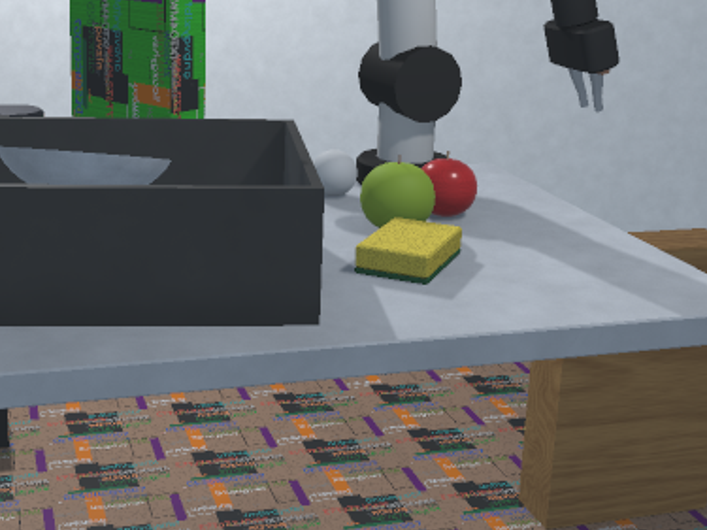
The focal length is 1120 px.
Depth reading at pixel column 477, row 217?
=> 1.31 meters
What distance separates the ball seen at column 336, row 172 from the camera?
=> 1.34 meters
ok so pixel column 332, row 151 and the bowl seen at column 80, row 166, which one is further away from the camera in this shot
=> pixel column 332, row 151
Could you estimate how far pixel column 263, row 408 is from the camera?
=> 2.91 meters
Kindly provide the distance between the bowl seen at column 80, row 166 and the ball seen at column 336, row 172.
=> 0.43 meters
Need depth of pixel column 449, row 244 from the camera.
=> 1.13 meters
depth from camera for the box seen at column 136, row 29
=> 1.22 meters
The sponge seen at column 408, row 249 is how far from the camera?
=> 1.08 meters
